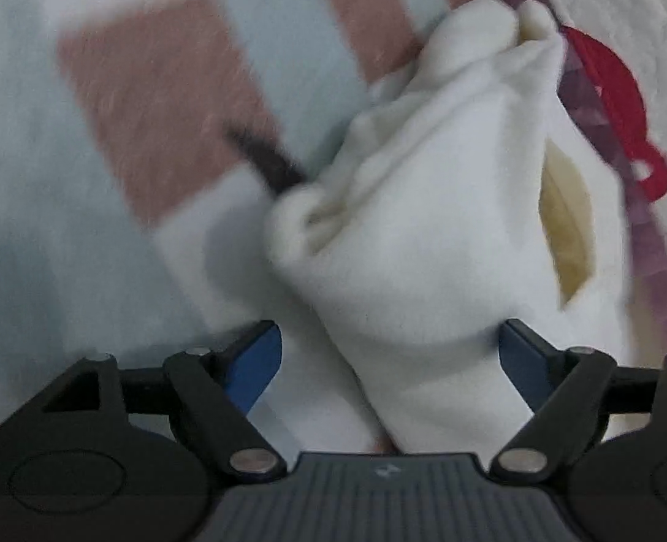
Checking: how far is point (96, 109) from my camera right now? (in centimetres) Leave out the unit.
11
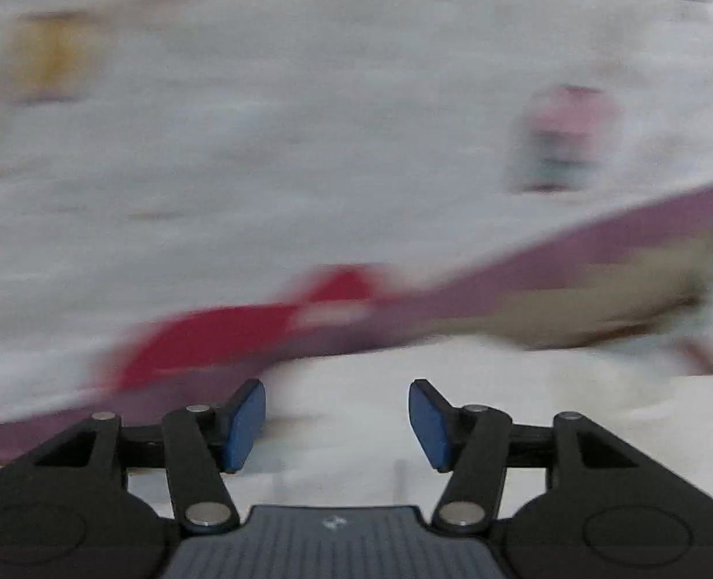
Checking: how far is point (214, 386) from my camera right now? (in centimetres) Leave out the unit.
26
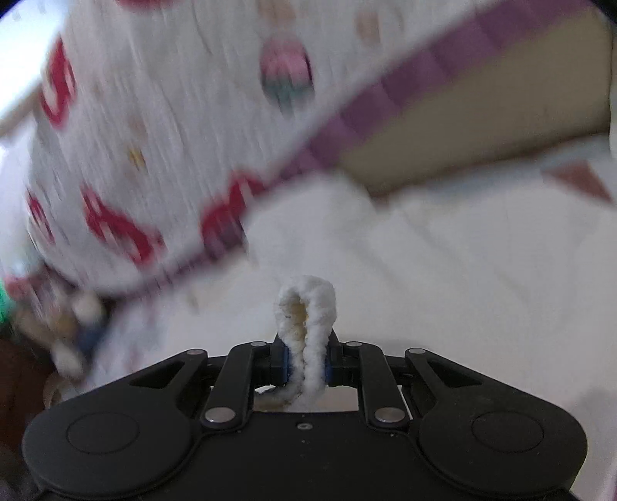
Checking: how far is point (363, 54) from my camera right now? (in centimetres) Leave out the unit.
22
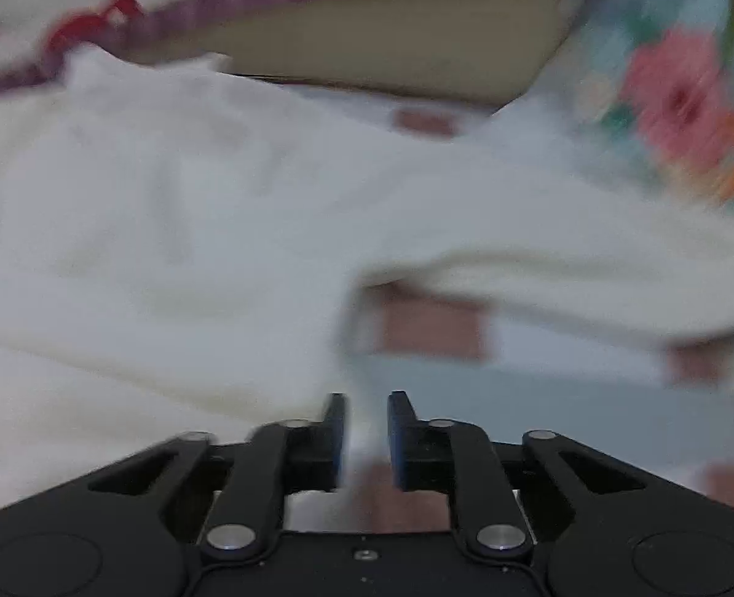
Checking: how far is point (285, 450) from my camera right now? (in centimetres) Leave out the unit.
9
